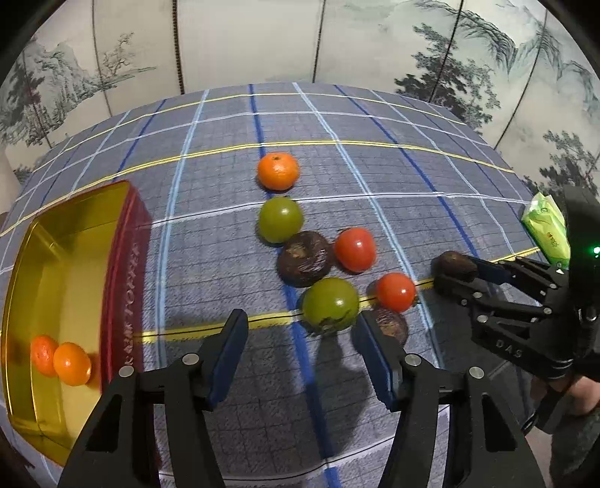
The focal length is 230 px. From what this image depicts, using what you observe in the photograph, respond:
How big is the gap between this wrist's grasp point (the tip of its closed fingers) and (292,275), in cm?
3.3

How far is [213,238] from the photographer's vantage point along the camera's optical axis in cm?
18.5

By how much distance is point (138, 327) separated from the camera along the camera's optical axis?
0.433 feet

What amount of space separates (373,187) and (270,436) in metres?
0.251

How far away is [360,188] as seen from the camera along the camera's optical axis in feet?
0.779

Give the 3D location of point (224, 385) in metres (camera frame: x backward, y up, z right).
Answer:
(-0.073, -0.049, -0.029)

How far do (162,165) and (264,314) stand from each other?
0.230 meters

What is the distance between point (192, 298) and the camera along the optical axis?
15.5 centimetres

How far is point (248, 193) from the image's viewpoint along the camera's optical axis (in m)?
0.217

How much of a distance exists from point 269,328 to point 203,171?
189 mm

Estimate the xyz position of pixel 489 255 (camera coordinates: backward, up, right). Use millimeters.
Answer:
(-207, -2, 226)

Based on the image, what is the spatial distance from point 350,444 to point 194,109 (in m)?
0.509

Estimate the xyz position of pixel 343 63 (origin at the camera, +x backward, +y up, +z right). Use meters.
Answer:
(-0.624, 0.706, 0.159)

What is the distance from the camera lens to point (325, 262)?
0.507 feet

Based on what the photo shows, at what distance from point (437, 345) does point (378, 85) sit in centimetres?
92.7

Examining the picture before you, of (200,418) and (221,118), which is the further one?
(221,118)

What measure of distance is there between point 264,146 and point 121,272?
0.723 feet

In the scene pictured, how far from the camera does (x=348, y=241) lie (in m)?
0.164

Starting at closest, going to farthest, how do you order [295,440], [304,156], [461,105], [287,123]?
1. [295,440]
2. [304,156]
3. [287,123]
4. [461,105]

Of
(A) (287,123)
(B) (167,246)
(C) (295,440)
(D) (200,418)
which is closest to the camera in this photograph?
(D) (200,418)

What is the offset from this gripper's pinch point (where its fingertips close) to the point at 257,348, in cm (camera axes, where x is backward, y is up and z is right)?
(-1.1, -2.7, -2.8)

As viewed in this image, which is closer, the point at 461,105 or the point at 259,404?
the point at 259,404

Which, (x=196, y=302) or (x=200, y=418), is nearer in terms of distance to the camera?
(x=200, y=418)

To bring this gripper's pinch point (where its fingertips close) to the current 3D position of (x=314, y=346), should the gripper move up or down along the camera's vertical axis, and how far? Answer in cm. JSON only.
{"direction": "down", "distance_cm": 2.8}

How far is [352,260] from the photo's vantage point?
6.48 inches

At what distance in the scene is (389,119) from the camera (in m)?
0.369

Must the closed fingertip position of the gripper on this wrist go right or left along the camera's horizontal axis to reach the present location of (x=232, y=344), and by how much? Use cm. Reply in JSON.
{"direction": "left", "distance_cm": 2.9}
